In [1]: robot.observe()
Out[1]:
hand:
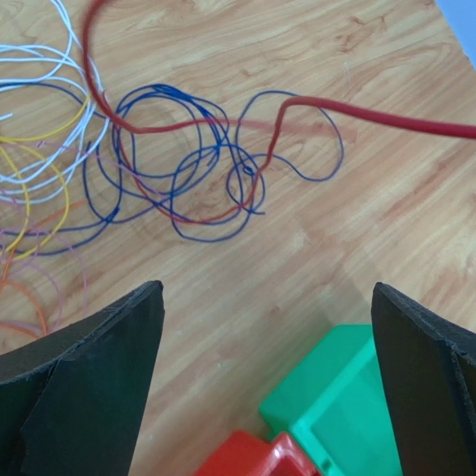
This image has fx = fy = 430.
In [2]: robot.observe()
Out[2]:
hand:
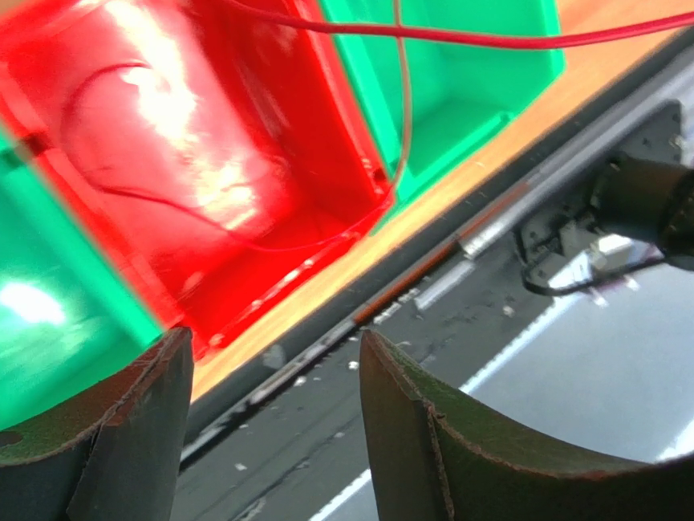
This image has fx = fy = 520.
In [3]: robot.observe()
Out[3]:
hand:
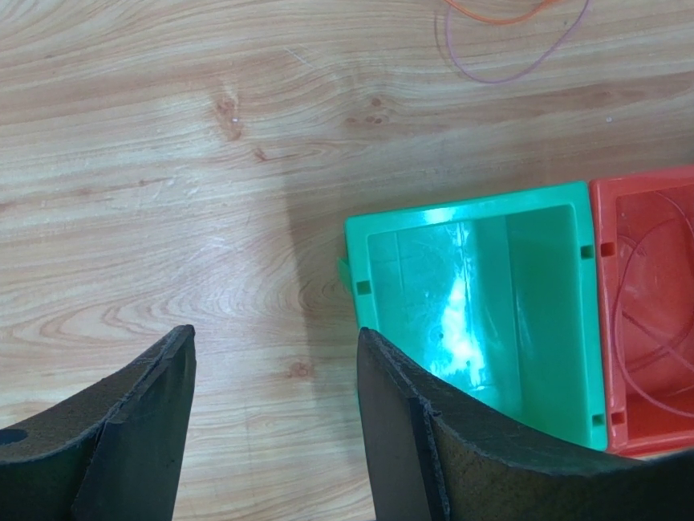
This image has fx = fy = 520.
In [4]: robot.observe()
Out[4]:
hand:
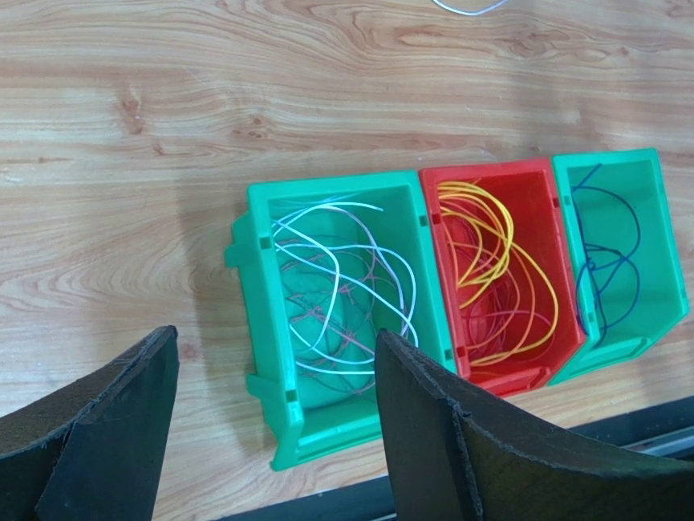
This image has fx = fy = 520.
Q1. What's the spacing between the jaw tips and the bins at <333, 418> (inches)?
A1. around 9.1 inches

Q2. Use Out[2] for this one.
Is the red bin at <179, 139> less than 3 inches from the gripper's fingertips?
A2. no

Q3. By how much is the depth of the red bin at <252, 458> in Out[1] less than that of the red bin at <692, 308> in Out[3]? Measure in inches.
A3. 2.8 inches

